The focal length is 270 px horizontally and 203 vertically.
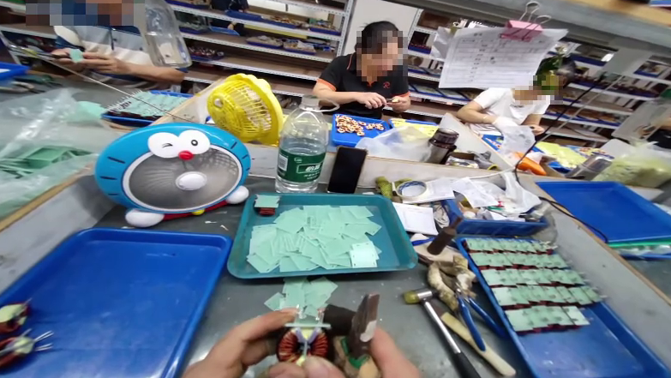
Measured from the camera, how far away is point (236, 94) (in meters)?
0.704

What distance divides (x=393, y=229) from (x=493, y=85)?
0.412 meters

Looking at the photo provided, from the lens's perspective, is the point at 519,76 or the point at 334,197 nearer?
the point at 519,76

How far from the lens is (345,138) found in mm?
1005

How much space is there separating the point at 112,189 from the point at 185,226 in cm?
16.0

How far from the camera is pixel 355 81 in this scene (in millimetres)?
1218

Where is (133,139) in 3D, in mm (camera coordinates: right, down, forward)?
(-305, -100, 423)

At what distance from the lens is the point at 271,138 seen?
786 mm

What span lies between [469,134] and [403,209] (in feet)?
1.970

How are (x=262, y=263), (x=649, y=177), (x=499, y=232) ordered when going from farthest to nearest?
(x=649, y=177) → (x=499, y=232) → (x=262, y=263)

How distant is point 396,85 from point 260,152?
3.219 ft

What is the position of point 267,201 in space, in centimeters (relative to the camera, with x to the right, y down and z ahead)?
(-14.5, 3.3, 60.0)

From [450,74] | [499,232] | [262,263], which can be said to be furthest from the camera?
[499,232]

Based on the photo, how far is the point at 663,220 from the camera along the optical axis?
0.758 meters

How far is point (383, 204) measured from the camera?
2.215 ft

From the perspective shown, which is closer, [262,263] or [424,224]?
[262,263]

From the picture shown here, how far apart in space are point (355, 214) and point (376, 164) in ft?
0.596

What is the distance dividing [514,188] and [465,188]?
0.141 m

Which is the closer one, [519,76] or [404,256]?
[519,76]

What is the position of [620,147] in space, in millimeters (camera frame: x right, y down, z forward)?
(1513, -288, 1330)

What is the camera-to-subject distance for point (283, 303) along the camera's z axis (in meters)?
0.459

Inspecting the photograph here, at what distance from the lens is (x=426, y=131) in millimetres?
1181

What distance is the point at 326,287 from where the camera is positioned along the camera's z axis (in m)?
0.500
